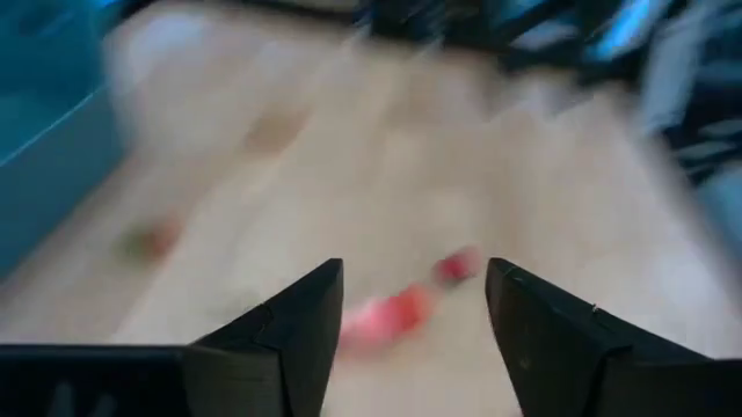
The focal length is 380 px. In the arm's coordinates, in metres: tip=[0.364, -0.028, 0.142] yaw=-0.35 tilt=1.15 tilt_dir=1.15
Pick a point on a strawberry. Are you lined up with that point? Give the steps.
Strawberry: at (387, 315)
Where the gripper would land if it went straight down: below the picture
Gap right in the picture: about 0.017 m
Gap up in the picture: about 0.057 m
Picture right, in the arm's axes = (cos(yaw), sin(yaw)) = (cos(-0.35), sin(-0.35)) = (0.939, -0.343)
Picture up, in the arm's axes = (-sin(yaw), cos(yaw)) = (0.343, 0.939)
Move = gap right * picture right + gap up * picture up = 0.017 * (0.939, -0.343) + 0.057 * (0.343, 0.939) = (0.036, 0.048) m
Target = tip + move = (0.364, -0.028) + (0.036, 0.048) = (0.400, 0.020) m
Length of the move = sqrt(0.036^2 + 0.048^2) = 0.060 m
Lined up (within 0.02 m)? 0.060 >= 0.02, so no
